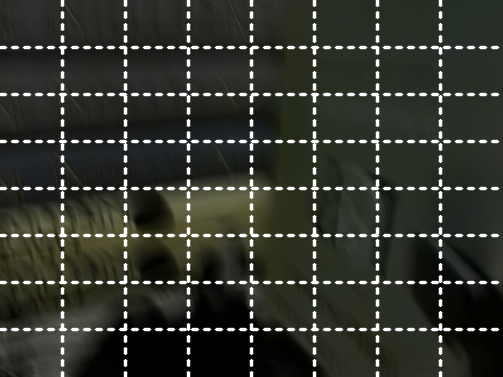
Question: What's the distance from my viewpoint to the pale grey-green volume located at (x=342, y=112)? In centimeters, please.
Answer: 21.8

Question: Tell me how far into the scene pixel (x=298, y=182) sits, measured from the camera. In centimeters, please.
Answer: 26.1

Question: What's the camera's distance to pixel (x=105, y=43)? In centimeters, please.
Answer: 24.3

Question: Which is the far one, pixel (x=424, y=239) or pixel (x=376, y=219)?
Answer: pixel (x=376, y=219)

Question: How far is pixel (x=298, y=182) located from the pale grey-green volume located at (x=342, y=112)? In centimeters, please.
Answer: 5.5

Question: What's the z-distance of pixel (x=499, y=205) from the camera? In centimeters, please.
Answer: 14.3

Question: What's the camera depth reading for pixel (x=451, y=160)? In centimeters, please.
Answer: 16.0

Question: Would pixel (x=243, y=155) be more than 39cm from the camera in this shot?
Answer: No.

